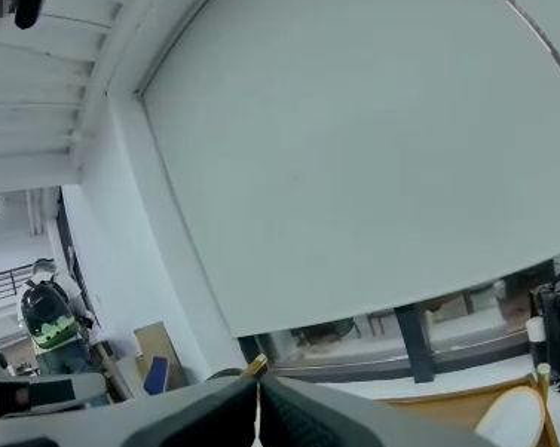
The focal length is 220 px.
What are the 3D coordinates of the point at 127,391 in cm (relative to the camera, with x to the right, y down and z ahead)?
(-138.1, 147.0, 138.6)

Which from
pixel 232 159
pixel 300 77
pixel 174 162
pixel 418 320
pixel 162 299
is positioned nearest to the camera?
pixel 418 320

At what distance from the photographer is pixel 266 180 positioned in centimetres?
95.0

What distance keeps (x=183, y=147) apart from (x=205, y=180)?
28.3 centimetres

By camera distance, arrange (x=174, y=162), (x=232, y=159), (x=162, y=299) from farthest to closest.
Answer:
1. (x=174, y=162)
2. (x=162, y=299)
3. (x=232, y=159)

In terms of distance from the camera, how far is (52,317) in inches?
35.39

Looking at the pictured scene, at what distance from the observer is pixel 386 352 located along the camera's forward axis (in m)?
0.93

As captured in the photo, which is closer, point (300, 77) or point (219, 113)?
point (300, 77)

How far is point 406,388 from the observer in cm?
69.3

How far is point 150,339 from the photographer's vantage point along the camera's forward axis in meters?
1.34

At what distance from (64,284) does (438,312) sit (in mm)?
2386

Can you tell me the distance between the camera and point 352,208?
2.545 ft

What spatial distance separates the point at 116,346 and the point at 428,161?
3.26 metres

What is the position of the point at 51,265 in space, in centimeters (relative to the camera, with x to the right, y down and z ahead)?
(-187.2, 25.2, 129.3)

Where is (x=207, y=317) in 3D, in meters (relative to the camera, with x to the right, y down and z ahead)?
(-0.401, 0.510, 1.119)

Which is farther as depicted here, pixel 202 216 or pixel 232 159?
pixel 202 216

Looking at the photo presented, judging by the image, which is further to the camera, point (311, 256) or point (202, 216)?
point (202, 216)

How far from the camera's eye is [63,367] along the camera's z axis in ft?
3.04

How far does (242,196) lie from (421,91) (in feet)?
2.59

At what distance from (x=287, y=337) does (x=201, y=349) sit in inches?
27.98

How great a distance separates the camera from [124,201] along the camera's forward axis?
129.1 cm

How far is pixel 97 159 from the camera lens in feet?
5.16

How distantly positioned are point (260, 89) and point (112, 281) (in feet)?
6.38
